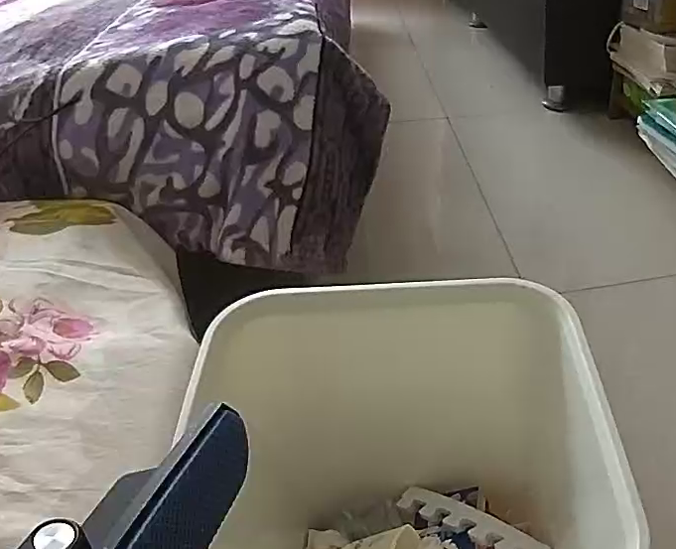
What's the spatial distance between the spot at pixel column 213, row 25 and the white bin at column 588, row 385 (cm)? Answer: approx 54.0 cm
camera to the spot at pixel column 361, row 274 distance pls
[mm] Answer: It's roughly 838 mm from the lens.
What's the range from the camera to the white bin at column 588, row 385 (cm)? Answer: I'd estimate 29.8 cm.
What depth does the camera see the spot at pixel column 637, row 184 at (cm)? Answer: 93.7 cm or so.
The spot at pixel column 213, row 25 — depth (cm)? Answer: Roughly 62.8 cm from the viewpoint.
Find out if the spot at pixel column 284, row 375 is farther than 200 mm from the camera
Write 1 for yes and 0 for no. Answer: 1
